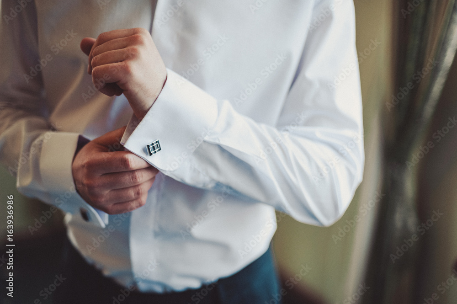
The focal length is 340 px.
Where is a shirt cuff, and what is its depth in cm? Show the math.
Position in the image: (172, 125)
Opposite edges: (142, 157), (202, 90)
Apparent size = √((202 − 142)² + (157 − 90)²) = 90 px
Physical size ≈ 10.8 cm
Depth = focal length × physical size ÷ apparent size = 340 × 10.8 ÷ 90 = 40.8 cm
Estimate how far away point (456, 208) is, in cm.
59.2
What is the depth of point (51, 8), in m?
0.487
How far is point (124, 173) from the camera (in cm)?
40.7
